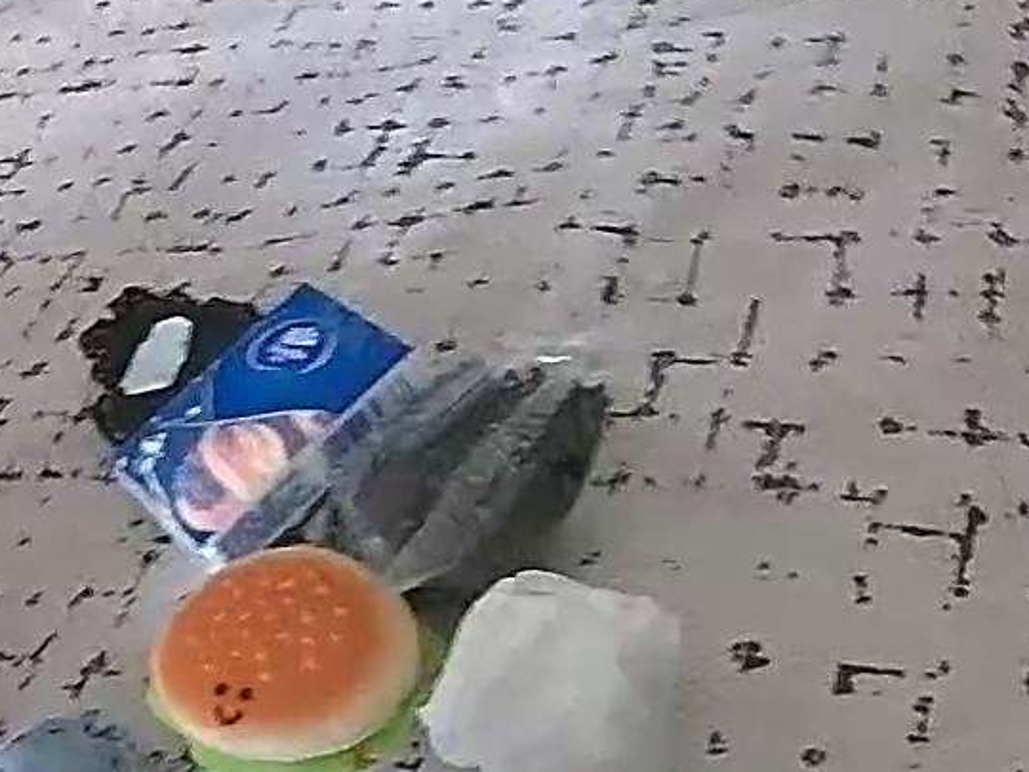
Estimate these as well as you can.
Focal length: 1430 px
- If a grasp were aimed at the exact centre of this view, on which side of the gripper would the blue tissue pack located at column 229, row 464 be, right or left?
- Left.
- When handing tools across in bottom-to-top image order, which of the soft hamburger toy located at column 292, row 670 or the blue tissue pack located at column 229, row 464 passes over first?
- The soft hamburger toy.
